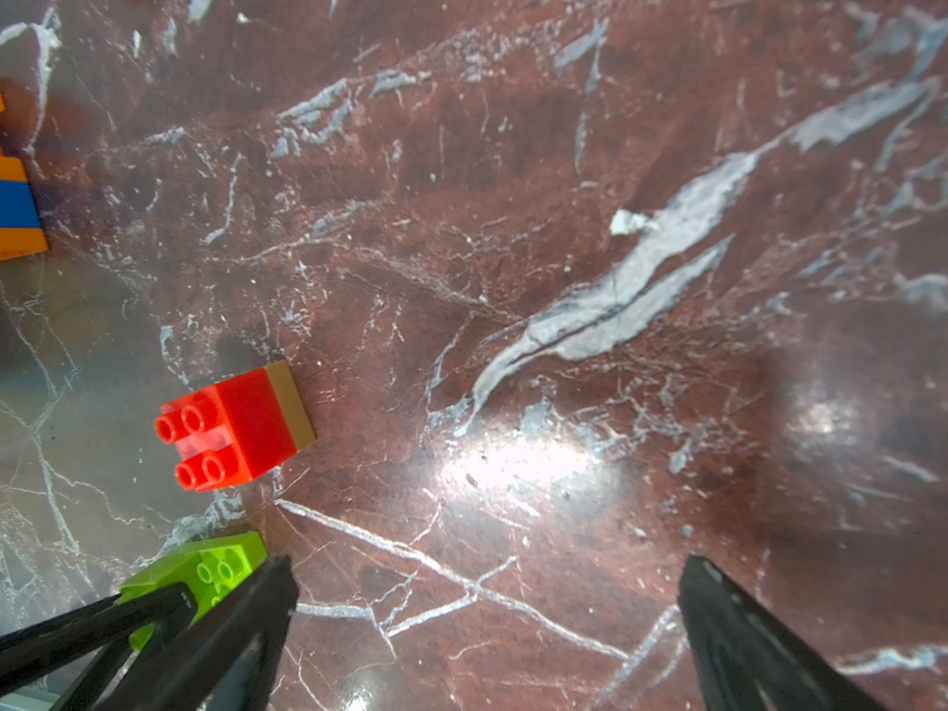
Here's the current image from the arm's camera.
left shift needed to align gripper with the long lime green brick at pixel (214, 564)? yes
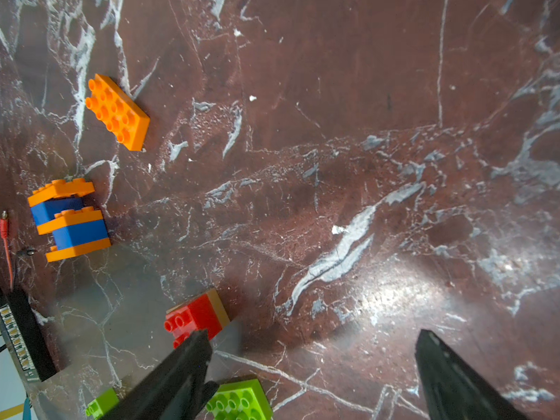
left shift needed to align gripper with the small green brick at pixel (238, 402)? yes
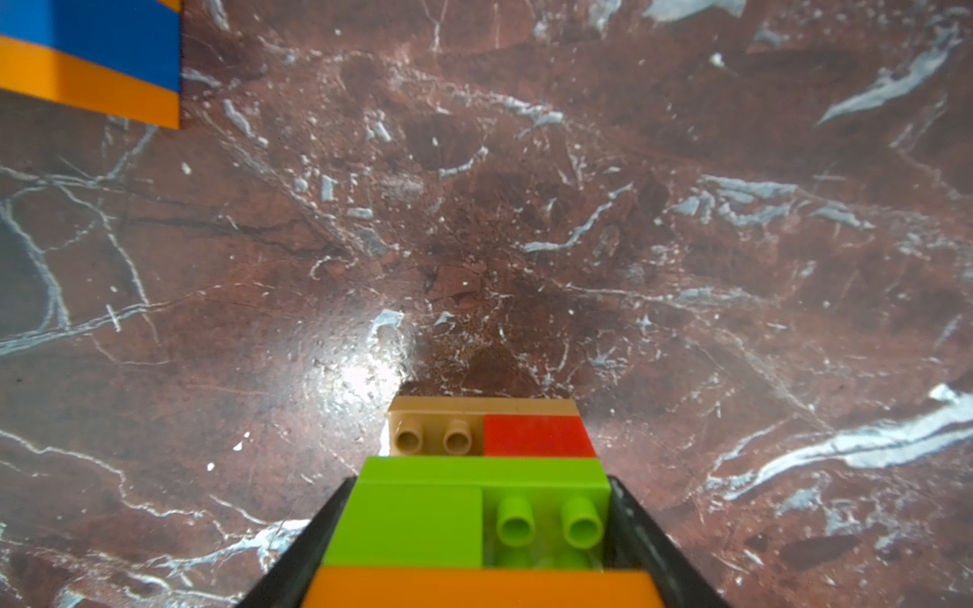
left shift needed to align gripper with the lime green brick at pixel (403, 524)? yes
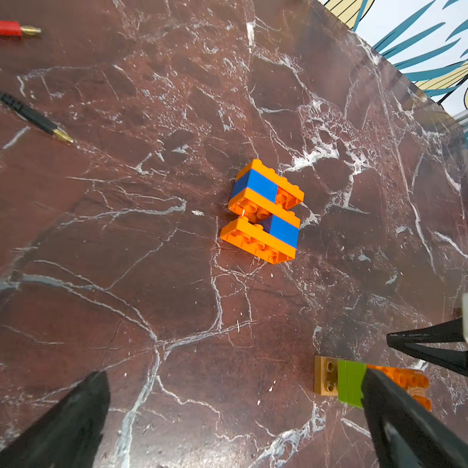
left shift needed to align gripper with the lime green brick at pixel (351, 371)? no
